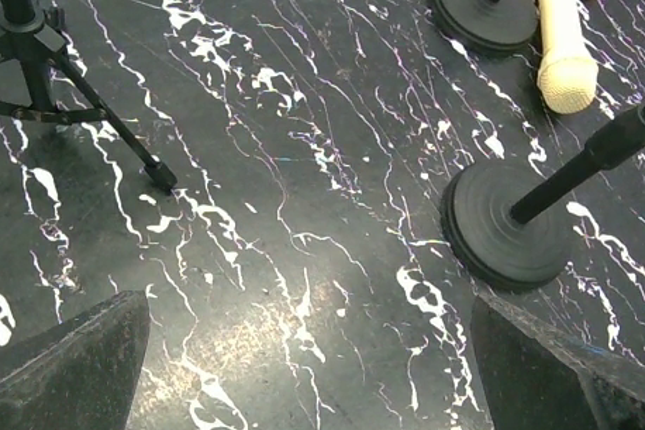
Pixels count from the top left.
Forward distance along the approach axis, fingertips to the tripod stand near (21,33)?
Looks like 180mm.
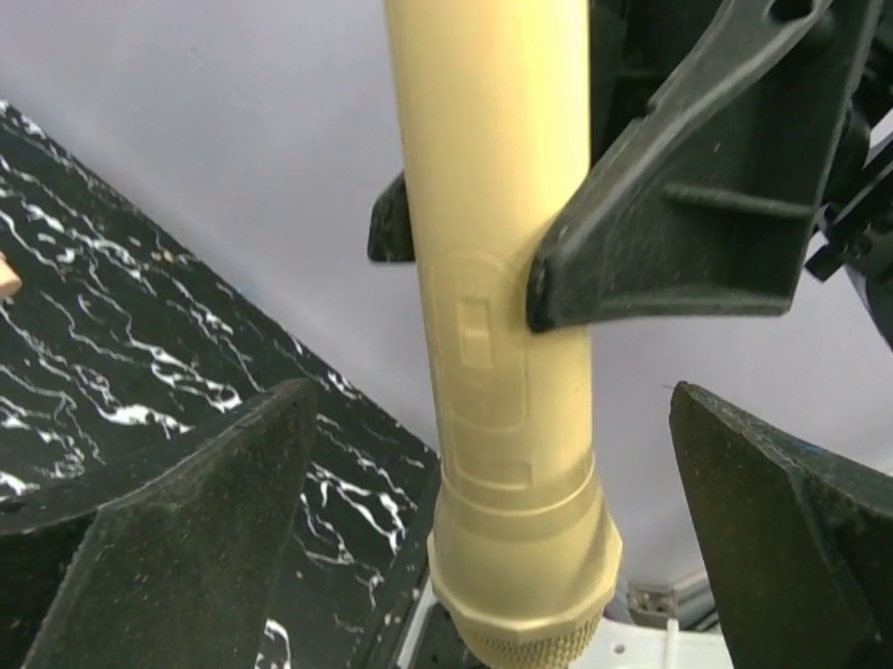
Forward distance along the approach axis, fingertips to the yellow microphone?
Looks like 10mm.
